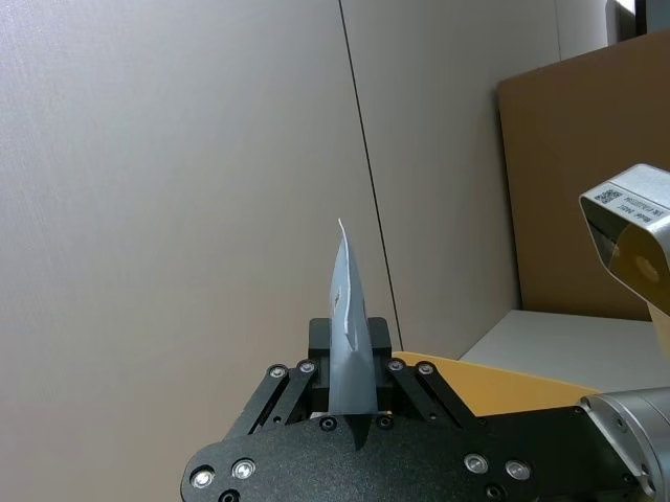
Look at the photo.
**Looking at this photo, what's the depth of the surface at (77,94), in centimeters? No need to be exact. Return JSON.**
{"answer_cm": 34}

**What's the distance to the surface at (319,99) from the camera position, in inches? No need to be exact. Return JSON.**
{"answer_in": 21}

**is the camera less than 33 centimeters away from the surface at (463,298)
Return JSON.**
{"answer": false}

